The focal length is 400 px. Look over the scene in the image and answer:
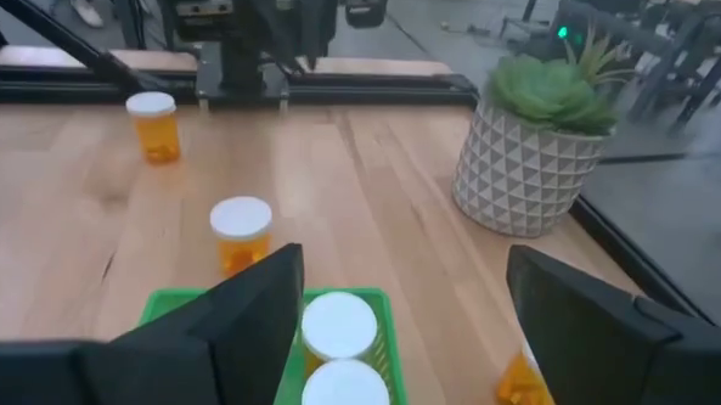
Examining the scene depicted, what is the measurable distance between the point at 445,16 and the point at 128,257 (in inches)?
165.14

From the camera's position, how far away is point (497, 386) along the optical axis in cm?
28.4

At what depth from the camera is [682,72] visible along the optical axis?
9.408ft

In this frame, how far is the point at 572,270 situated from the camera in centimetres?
8.7

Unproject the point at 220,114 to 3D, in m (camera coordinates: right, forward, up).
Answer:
(-0.186, 0.532, 0.117)

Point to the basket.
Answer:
[291,371]

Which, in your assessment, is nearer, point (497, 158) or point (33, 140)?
point (497, 158)

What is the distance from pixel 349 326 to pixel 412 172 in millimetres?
286

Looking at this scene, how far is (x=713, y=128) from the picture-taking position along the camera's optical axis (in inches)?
124.43

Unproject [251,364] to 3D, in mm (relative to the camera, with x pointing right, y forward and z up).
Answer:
(-20, 72, -29)

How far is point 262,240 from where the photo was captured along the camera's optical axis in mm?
297

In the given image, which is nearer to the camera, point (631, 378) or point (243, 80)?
point (631, 378)

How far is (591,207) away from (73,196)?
542mm

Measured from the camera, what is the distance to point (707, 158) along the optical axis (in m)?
2.847

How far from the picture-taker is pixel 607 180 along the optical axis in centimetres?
243.5

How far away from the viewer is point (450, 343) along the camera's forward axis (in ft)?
1.013

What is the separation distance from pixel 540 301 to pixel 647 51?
12.235 feet

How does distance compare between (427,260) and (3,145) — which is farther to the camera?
(3,145)
